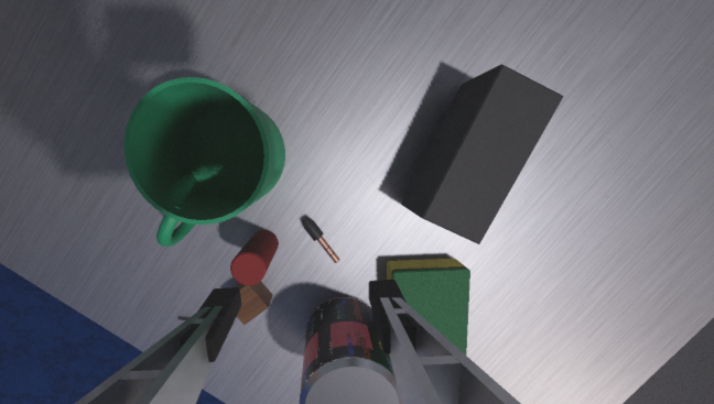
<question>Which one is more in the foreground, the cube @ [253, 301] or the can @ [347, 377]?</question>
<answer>can</answer>
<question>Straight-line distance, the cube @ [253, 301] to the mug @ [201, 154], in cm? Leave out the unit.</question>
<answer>14.0</answer>
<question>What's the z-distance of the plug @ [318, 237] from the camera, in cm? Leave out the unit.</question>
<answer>31.1</answer>
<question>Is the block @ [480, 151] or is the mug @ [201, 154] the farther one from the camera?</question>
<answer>mug</answer>
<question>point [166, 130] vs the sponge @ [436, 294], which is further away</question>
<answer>sponge @ [436, 294]</answer>
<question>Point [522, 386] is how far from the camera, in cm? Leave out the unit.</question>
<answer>36.8</answer>
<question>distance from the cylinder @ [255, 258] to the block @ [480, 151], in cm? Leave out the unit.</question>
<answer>17.8</answer>
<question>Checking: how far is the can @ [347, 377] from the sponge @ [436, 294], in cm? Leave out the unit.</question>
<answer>11.7</answer>
